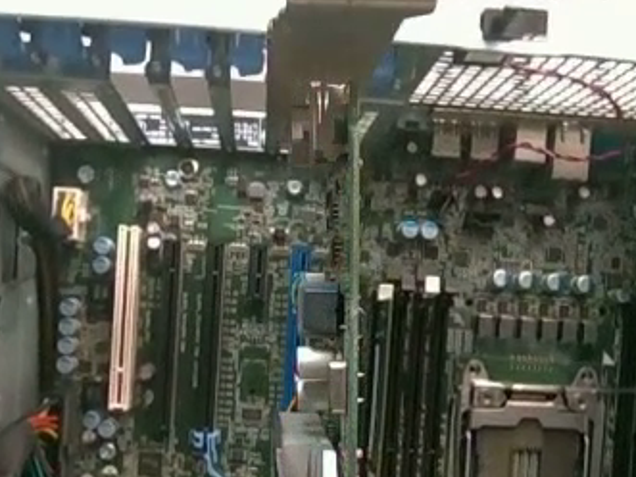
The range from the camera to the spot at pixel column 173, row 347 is 13.9 inches.
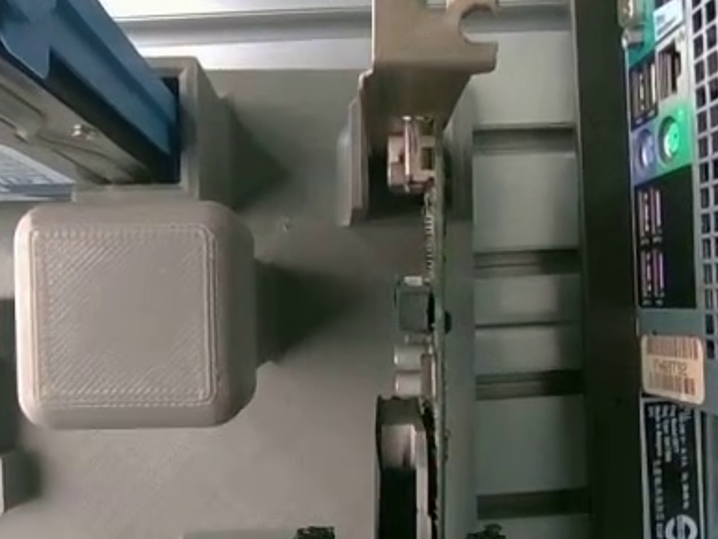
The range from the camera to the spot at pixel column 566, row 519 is 9.2 inches.
